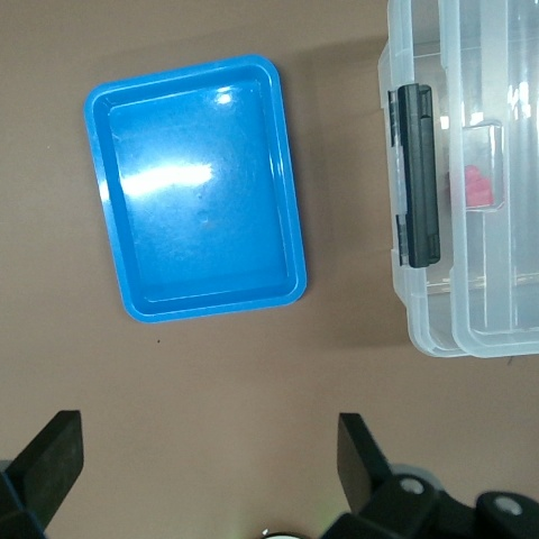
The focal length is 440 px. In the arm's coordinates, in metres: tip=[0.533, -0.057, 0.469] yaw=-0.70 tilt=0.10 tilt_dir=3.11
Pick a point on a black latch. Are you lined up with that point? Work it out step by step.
Black latch: at (411, 101)
Where the gripper would land: (255, 268)
Error right in the picture ≈ 0.158 m
Error up in the picture ≈ 0.185 m
Picture right, in the arm's axes = (cos(yaw), sin(yaw)) = (cos(-0.70), sin(-0.70)) = (0.765, -0.644)
Picture up, in the arm's axes = (-sin(yaw), cos(yaw)) = (0.644, 0.765)
Move = error right * picture right + error up * picture up = 0.158 * (0.765, -0.644) + 0.185 * (0.644, 0.765) = (0.240, 0.040) m
Target = tip + move = (0.533, -0.057) + (0.240, 0.040) = (0.773, -0.017) m
Distance to move = sqrt(0.240^2 + 0.040^2) = 0.243 m
Lined up (within 0.02 m)? 0.243 >= 0.02, so no
